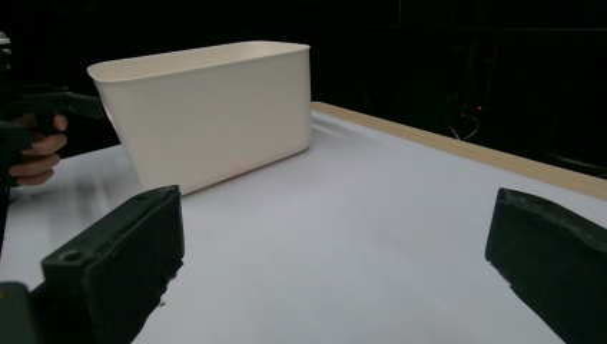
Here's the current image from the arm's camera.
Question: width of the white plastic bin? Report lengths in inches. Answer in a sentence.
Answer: I'd estimate 9.3 inches.

